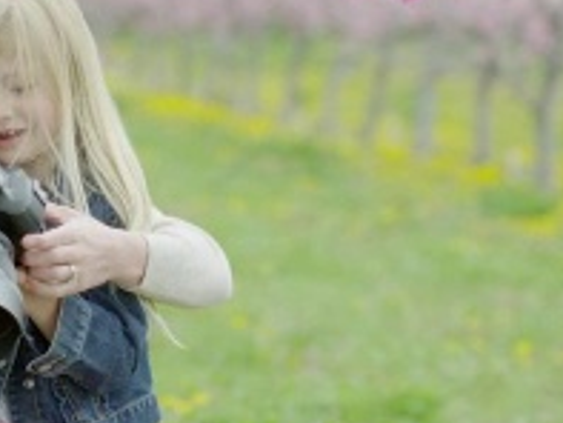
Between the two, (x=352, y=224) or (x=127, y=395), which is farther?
(x=352, y=224)

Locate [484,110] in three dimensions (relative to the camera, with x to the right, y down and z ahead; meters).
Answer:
(2.79, -1.41, 24.53)

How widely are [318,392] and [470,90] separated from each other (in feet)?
110

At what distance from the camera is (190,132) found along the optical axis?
23766mm

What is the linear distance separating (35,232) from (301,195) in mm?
14198

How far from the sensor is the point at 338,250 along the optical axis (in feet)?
44.1

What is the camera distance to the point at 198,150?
21276 millimetres

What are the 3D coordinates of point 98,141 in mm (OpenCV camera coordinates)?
(-358, -137, 3415)

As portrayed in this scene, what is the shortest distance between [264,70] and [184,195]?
29.9 meters

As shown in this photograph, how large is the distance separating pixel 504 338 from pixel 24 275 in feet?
24.7

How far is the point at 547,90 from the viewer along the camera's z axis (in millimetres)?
21279

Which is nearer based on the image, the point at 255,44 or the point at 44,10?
the point at 44,10

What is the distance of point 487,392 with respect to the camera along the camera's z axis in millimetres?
8765

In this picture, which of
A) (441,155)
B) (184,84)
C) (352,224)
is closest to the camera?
(352,224)

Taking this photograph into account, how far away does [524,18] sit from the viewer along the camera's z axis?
2371 centimetres

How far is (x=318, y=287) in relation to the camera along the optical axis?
1153 cm

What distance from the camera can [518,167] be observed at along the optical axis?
1012 inches

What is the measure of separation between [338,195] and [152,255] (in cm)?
1413

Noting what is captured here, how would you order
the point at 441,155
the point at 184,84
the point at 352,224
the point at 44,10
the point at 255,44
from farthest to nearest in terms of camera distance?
the point at 184,84 → the point at 255,44 → the point at 441,155 → the point at 352,224 → the point at 44,10

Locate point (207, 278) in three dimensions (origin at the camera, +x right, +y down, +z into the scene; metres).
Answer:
(-0.14, 0.13, 3.38)

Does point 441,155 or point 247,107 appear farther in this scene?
point 247,107

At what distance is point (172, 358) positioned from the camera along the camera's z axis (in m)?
8.74

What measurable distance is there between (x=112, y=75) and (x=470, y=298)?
1232 inches
